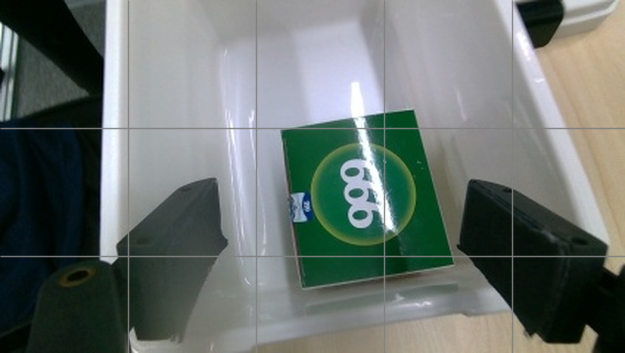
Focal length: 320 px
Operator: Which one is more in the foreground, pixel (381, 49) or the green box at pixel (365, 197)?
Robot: the green box at pixel (365, 197)
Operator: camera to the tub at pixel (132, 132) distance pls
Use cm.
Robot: 14.6 centimetres
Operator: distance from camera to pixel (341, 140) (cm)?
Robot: 17.2 centimetres
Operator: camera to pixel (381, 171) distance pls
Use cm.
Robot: 16.5 centimetres
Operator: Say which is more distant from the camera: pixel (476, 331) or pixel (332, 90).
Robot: pixel (332, 90)
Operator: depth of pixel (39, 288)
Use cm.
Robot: 28.3 centimetres
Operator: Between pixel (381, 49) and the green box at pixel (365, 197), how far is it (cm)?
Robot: 16.2 centimetres
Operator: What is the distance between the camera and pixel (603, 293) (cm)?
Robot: 6.2 centimetres
